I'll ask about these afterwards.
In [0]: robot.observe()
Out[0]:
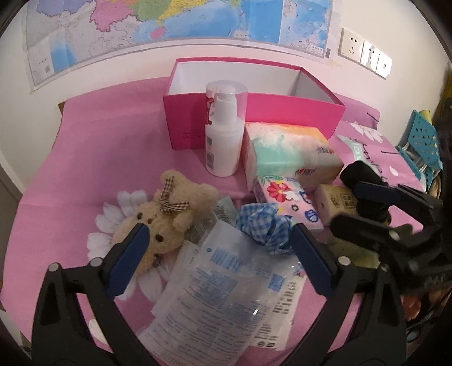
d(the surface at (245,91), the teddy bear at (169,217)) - 0.144 meters.
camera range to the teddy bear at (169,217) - 0.146 meters.
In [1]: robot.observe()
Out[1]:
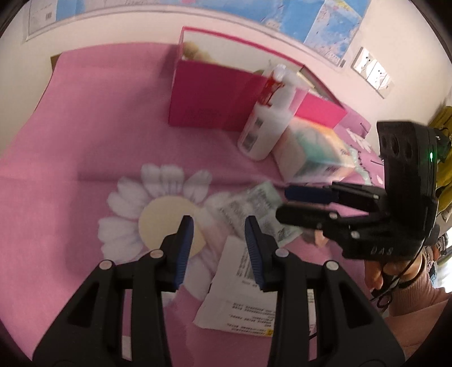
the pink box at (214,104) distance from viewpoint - 0.195 meters.
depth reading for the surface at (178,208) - 0.153 meters.
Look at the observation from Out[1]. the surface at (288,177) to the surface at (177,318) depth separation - 0.101 meters.
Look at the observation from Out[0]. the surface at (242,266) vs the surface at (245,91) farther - The surface at (245,91).
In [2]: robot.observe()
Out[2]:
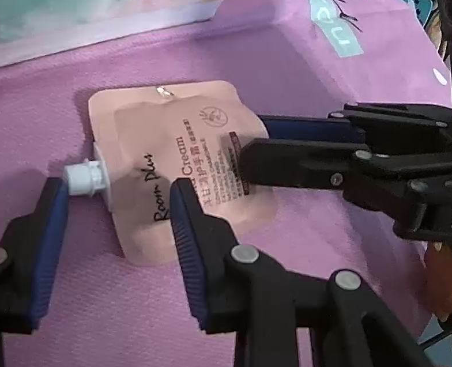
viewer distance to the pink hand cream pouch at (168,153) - 0.134 meters.
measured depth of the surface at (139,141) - 0.132 meters.
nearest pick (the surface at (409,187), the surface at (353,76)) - The surface at (409,187).
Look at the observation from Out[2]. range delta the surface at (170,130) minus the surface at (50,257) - 0.053 meters.
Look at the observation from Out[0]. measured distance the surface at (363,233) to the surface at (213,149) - 0.169 meters.
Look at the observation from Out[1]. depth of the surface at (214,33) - 0.233 meters.
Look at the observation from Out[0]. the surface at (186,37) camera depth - 0.283 meters.
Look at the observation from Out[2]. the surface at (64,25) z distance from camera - 0.113 meters.
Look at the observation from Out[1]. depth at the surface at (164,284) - 0.064 meters.
